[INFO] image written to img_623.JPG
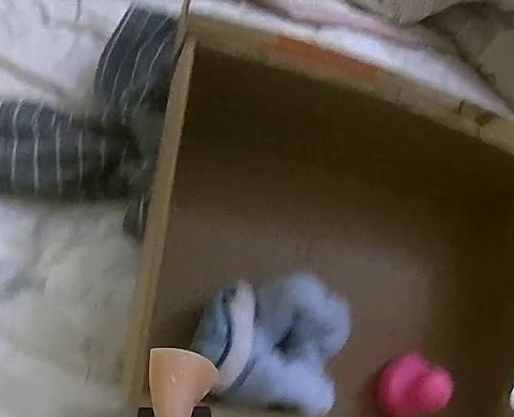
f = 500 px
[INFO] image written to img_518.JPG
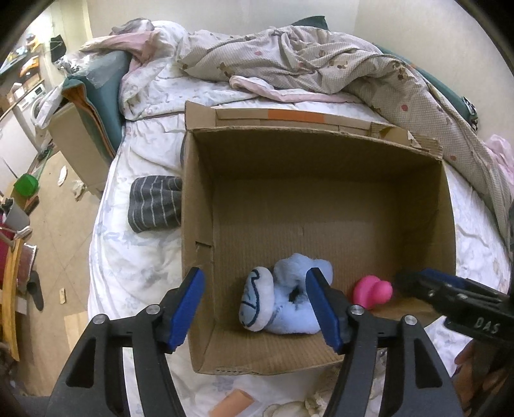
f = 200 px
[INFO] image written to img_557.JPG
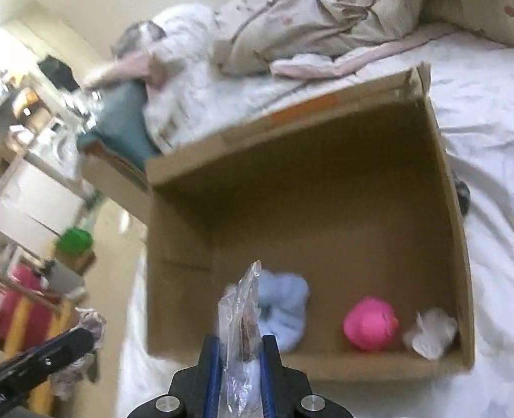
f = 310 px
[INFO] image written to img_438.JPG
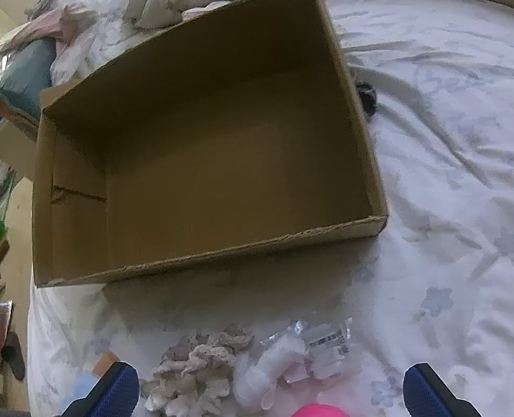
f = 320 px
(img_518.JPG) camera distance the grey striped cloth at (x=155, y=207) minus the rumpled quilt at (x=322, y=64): -22.5 cm
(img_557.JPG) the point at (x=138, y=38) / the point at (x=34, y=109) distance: 243.8 cm
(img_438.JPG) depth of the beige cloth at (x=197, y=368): 17.8 cm
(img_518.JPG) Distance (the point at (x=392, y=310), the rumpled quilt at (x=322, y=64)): 69.0 cm
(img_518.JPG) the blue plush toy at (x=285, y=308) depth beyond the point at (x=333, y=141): 2.6 cm
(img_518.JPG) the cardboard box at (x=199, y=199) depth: 16.4 cm
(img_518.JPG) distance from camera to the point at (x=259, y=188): 23.9 cm
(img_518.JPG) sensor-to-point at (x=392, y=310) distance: 18.7 cm
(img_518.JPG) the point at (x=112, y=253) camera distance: 23.3 cm
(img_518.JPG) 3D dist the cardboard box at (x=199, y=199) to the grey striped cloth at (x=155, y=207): 12.9 cm
